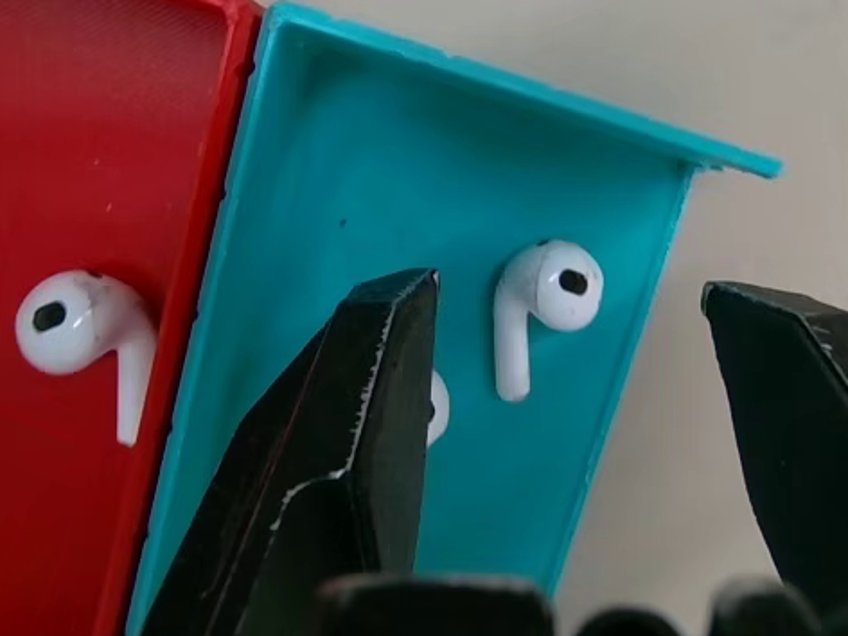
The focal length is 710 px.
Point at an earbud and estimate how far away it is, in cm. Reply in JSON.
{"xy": [552, 282], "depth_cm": 11.9}
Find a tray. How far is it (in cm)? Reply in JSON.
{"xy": [105, 60], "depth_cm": 11.2}
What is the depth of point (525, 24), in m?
0.121
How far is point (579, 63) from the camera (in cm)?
12.3
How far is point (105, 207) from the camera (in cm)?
11.8
